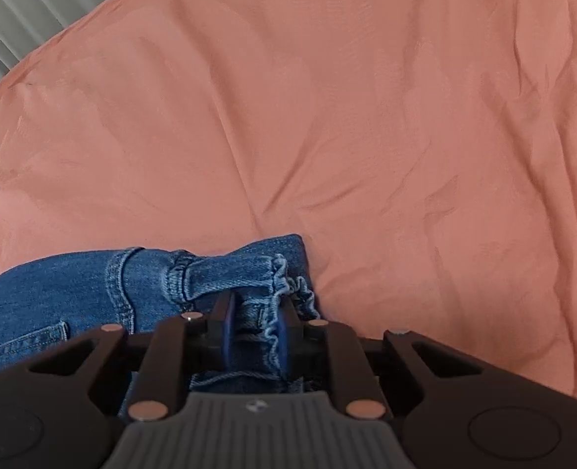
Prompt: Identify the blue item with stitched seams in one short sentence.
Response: It is a folded piece of denim clothing that looks like a pair of jeans.

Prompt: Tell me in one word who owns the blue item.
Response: Unknown

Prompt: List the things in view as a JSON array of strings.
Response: ["folded blue denim jeans", "wrinkled salmon-pink cloth", "black gripper", "grey ridged surface in the corner"]

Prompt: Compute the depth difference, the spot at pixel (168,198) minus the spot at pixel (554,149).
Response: Approximately 93 mm.

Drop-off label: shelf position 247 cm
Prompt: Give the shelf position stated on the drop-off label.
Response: 247 cm

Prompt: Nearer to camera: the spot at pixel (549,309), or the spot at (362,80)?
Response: The spot at pixel (549,309) sits closer.

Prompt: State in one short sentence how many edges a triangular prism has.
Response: A triangular prism has nine edges.

